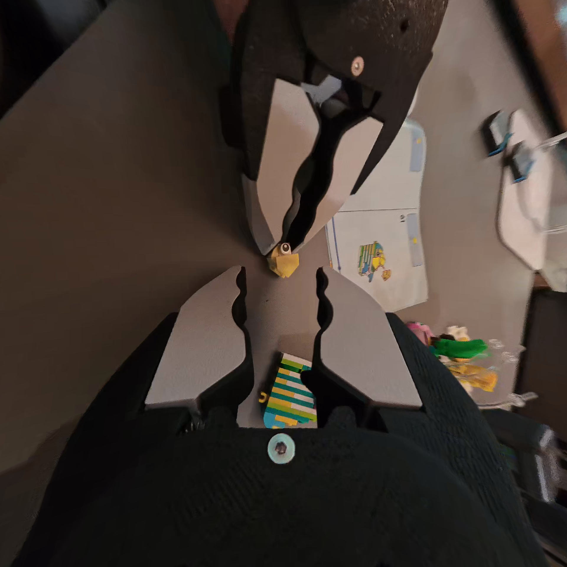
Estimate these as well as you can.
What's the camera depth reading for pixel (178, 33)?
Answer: 14.5 cm
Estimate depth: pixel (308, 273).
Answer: 18.6 cm
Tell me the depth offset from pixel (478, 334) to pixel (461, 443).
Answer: -25.6 cm
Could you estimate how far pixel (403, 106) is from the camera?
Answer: 12.5 cm
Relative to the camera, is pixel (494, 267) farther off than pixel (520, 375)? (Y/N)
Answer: N
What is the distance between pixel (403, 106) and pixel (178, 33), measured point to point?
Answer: 14.1 cm
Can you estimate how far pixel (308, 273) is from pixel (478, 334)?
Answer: 27.6 cm
